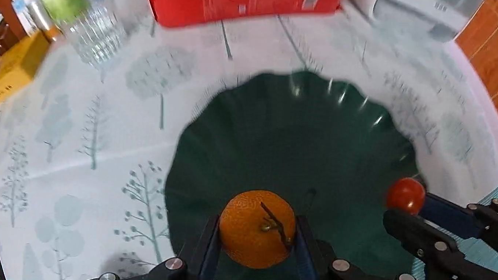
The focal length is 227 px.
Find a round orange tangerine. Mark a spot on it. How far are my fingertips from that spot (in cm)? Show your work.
Where the fingertips would meet: pixel (253, 223), depth ≈ 13.1 cm
Round orange tangerine: pixel (257, 234), depth ≈ 9.7 cm
Ahead = object depth - fingertip depth = 9.7 - 13.1 = -3.4 cm
Right of the fingertips ≈ 0.2 cm
Down from the fingertips ≈ -0.4 cm
Total distance = √(ahead² + right² + down²) = √((-3.4)² + 0.2² + (-0.4)²) = 3.4 cm
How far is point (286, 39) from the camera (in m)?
0.264
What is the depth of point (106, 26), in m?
0.213
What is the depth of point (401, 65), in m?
0.273
